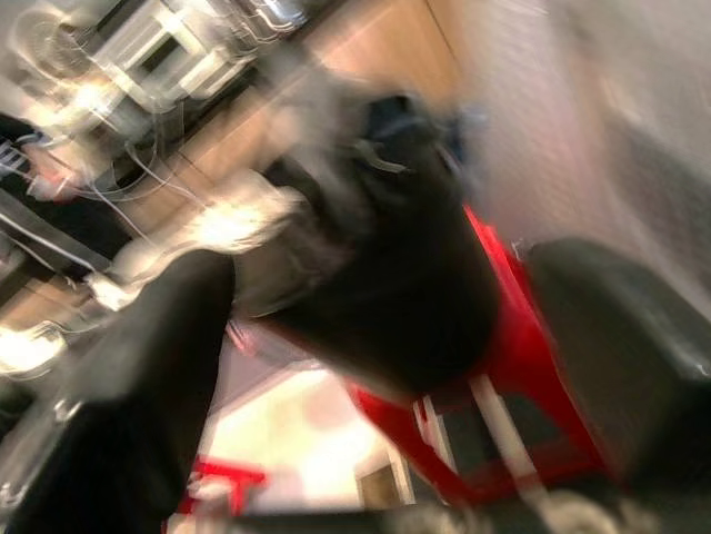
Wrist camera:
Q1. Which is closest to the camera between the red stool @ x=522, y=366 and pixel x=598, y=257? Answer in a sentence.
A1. In this photo, of the red stool @ x=522, y=366 and pixel x=598, y=257, the one closer to the camera is pixel x=598, y=257.

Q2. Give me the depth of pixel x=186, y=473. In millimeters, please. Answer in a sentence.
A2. The range from the camera to pixel x=186, y=473 is 73 millimeters.

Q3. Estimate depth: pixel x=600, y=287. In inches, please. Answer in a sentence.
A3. The z-distance from the camera to pixel x=600, y=287 is 2.9 inches.

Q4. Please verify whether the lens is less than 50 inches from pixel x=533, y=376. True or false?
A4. True.

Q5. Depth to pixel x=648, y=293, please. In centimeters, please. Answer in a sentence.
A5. The camera is separated from pixel x=648, y=293 by 6.8 centimeters.

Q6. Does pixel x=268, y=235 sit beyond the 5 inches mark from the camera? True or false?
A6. True.

